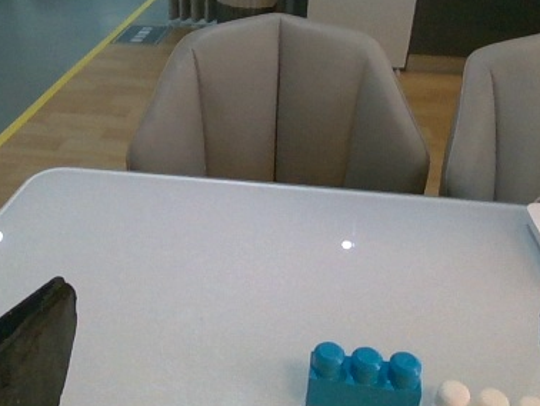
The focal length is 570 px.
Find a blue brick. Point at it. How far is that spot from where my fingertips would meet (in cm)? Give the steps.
Where the fingertips would meet: at (303, 302), depth: about 10.2 cm
Blue brick: at (360, 382), depth: about 47.5 cm
Forward = object depth - fingertip depth = 47.5 - 10.2 = 37.3 cm
Right of the fingertips: about 8.1 cm
Down from the fingertips: about 14.5 cm
Distance = sqrt(forward^2 + right^2 + down^2) = sqrt(37.3^2 + 8.1^2 + 14.5^2) = 40.8 cm
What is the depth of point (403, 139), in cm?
88.0
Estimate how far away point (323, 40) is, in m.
0.897
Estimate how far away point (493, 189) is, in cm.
90.9
